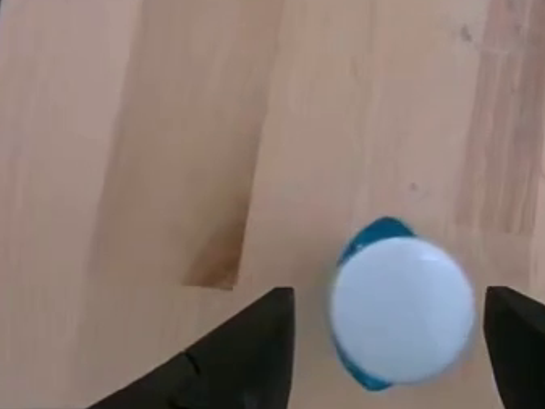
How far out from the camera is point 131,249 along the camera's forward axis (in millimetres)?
178

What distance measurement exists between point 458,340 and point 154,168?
127 millimetres

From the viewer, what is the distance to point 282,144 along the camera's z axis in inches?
7.06

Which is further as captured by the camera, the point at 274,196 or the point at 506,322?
the point at 274,196

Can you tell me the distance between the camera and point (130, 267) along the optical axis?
0.583ft

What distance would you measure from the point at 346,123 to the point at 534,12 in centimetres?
8.0

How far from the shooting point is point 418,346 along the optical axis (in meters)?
0.078

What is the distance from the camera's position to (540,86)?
176 mm

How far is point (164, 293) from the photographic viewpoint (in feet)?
0.578

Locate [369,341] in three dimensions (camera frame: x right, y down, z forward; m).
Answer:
(0.015, 0.021, 0.079)

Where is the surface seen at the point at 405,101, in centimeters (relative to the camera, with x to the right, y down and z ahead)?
(4.6, -3.6, 17.9)

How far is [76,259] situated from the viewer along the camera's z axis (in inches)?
7.05

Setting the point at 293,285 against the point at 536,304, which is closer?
the point at 536,304

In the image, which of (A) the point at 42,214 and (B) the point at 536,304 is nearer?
(B) the point at 536,304

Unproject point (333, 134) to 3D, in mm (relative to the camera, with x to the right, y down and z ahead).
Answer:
(21, -24, 179)

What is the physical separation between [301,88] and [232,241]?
0.058 m

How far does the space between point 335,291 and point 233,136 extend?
0.108 m

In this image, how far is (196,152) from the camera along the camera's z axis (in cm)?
18.1

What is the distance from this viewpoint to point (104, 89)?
186 millimetres

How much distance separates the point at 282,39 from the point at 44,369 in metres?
0.134

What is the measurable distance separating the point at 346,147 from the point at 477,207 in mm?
50
